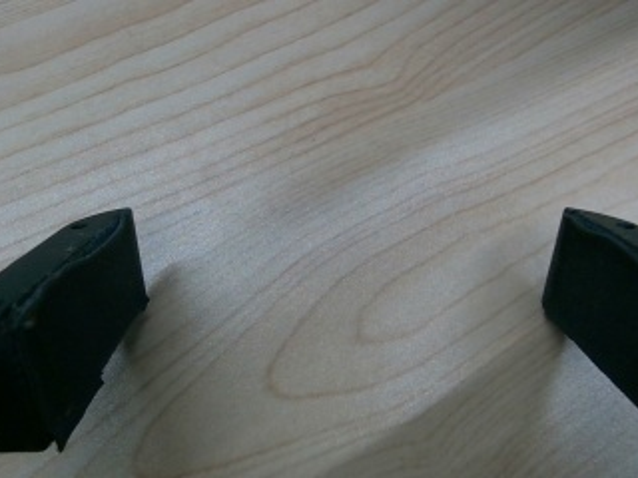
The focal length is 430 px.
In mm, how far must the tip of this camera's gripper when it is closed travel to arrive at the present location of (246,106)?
49

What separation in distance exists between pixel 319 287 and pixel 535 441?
2.15 inches

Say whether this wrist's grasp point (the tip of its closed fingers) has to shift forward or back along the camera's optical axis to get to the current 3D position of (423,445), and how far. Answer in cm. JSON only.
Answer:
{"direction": "back", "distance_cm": 2.4}

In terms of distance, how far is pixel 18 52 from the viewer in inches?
4.96

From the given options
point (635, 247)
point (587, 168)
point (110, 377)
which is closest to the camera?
point (635, 247)

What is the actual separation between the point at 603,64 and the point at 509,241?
0.224 ft

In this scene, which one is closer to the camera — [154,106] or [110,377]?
[110,377]

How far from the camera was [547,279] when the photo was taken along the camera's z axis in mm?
94

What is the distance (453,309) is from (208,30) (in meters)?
0.11

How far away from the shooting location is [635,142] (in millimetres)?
117

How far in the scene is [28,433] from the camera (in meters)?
0.06

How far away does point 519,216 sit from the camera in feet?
0.35

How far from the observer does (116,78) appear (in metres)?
0.12

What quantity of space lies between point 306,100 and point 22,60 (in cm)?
8.4

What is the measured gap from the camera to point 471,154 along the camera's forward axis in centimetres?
11.5

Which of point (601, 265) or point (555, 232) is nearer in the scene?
point (601, 265)

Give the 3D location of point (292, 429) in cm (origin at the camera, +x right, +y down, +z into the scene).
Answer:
(-0.6, 3.9, 8.9)

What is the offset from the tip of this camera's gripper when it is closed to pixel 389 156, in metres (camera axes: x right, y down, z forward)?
(0.010, -0.024, 0.002)

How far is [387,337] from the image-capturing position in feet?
0.32

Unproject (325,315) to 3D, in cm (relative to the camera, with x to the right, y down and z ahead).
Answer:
(0.2, 1.7, 9.7)

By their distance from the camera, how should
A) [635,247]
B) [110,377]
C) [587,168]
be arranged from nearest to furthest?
[635,247]
[110,377]
[587,168]

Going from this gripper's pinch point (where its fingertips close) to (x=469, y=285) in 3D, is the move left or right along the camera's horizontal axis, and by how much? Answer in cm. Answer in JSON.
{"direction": "right", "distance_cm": 2.6}

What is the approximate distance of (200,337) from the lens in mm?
95

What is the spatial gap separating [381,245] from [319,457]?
0.05 m

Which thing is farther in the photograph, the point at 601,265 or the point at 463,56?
the point at 463,56

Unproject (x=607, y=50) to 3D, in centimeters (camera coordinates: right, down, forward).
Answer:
(8.6, -5.7, 13.0)

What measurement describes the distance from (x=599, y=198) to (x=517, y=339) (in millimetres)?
45
